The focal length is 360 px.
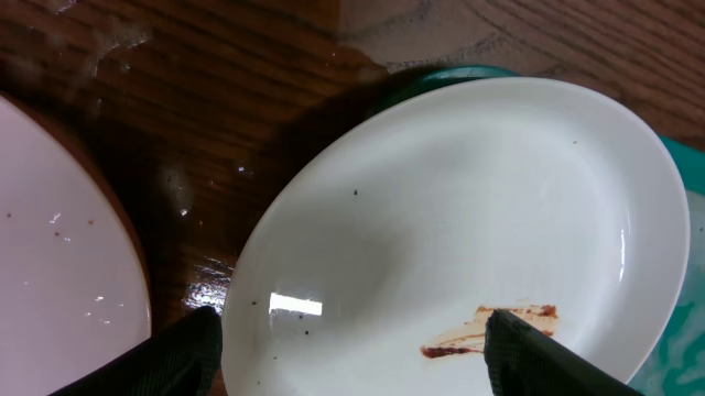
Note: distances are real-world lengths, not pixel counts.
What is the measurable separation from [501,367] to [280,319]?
0.275 feet

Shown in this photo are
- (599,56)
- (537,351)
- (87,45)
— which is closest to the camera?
(537,351)

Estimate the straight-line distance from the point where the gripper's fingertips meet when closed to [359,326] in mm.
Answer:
59

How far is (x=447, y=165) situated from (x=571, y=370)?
0.081 metres

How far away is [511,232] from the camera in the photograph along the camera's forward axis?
148mm

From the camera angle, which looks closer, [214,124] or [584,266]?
[214,124]

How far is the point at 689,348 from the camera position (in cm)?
19.4

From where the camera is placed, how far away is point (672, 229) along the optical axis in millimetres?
141

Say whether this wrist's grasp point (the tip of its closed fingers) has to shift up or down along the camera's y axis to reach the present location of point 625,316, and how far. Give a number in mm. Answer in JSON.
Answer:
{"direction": "down", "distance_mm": 20}

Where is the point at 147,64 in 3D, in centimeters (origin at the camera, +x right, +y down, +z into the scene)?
(-7.5, -4.9, 12.8)

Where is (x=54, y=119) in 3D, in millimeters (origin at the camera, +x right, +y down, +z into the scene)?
(-110, -29, 130)

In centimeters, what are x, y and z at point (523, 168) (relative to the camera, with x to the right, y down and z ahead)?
(6.6, -1.2, 13.8)

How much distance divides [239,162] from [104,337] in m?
0.100

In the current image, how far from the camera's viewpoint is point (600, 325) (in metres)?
0.169

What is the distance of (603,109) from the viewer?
0.386ft

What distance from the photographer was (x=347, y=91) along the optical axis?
138 mm

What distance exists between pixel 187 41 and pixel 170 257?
8.7cm

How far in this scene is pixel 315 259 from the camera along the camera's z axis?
5.25 inches

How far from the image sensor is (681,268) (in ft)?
0.479

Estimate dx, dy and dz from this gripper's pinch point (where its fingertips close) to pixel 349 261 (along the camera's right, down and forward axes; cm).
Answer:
(-0.1, -1.0, 4.3)

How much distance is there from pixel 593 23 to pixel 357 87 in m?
0.097

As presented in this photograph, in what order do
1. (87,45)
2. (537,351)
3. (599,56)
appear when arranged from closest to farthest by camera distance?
(537,351)
(87,45)
(599,56)

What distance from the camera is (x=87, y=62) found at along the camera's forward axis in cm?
12.5

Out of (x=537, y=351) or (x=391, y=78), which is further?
(x=391, y=78)

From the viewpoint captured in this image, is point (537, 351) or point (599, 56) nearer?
point (537, 351)

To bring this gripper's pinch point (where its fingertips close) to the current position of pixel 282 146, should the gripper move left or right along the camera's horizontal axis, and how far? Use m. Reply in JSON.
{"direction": "left", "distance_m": 0.028}

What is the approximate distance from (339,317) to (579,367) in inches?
3.81
